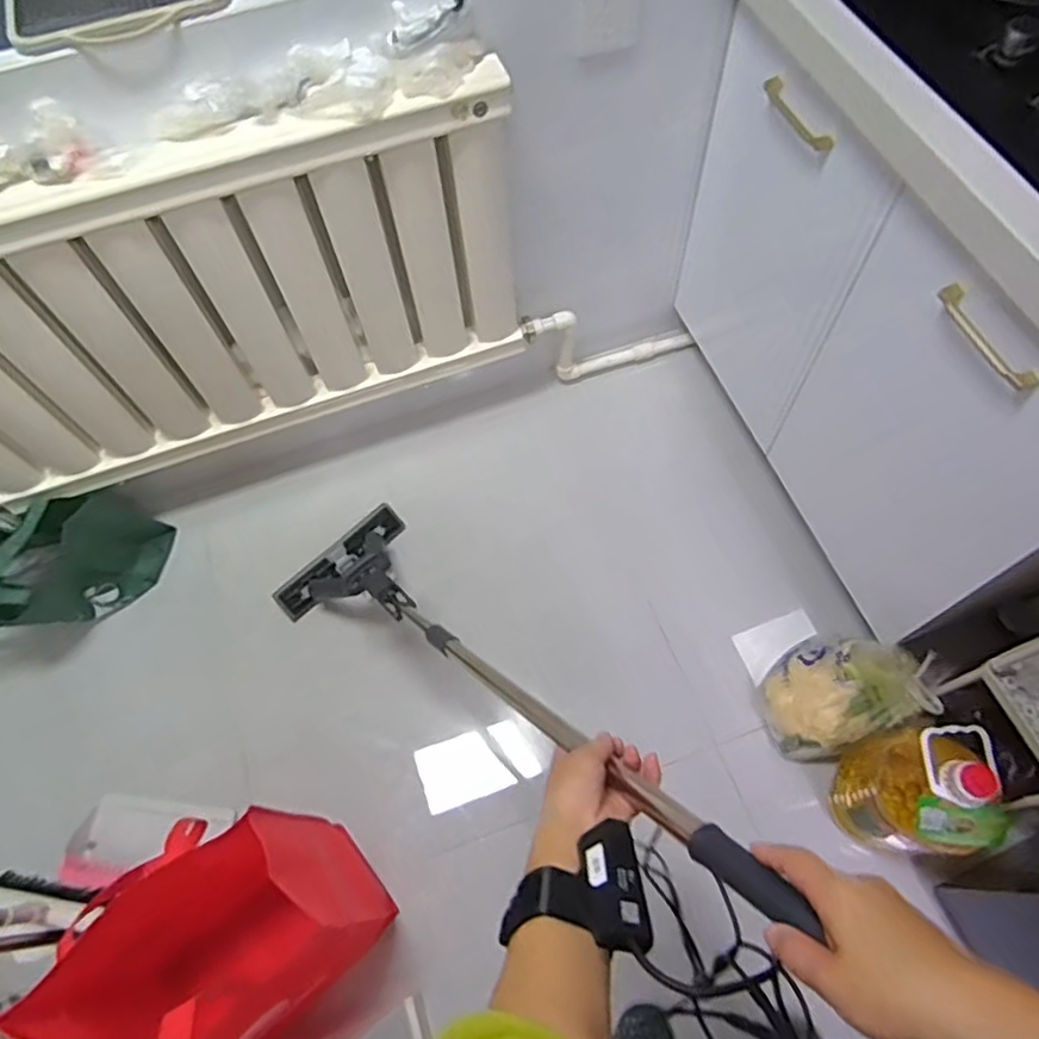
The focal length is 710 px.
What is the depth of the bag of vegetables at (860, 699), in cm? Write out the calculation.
Opposite edges: (756, 699), (940, 699)
True span: about 31.0 cm
Apparent span = 940 - 756 = 184 px
Depth = focal length * true span / apparent span = 710 * 31.0 / 184 = 119.6 cm
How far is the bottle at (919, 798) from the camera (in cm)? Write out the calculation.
Opposite edges: (828, 791), (1002, 790)
True span: about 25.8 cm
Apparent span = sqrt((1002 - 828)^2 + (791 - 790)^2) = 174 px
Depth = focal length * true span / apparent span = 710 * 25.8 / 174 = 105.3 cm
